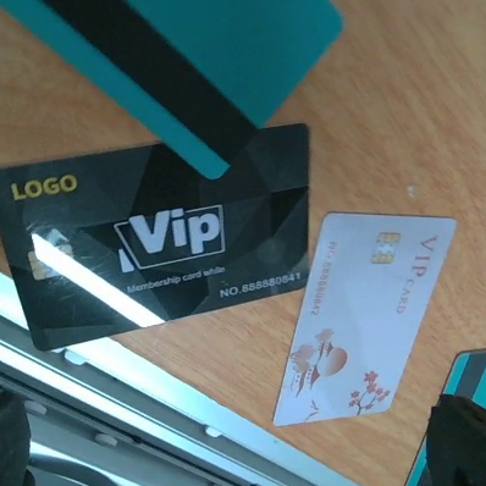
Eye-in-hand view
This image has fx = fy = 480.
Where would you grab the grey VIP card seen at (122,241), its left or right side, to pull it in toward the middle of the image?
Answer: Right
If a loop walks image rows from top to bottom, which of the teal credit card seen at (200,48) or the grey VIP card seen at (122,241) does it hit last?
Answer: The grey VIP card
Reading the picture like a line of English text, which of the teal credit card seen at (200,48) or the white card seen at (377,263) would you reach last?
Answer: The white card
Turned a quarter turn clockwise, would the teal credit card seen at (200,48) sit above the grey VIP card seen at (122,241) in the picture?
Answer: No
